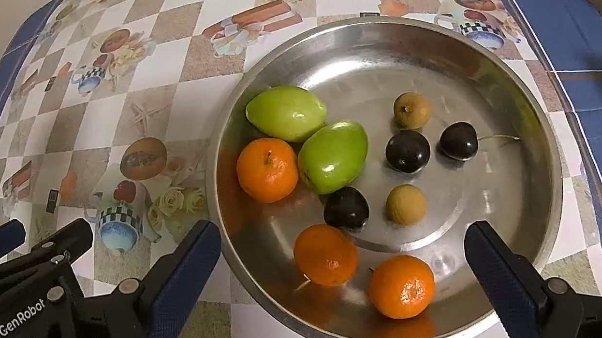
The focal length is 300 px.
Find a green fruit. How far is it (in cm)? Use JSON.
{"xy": [332, 157], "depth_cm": 16.9}
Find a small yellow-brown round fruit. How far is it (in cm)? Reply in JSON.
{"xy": [407, 204], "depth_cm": 17.0}
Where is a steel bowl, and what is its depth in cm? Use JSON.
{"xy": [356, 65], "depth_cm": 23.8}
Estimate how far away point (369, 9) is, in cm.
27.7
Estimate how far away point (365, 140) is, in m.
0.18
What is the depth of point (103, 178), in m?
0.20
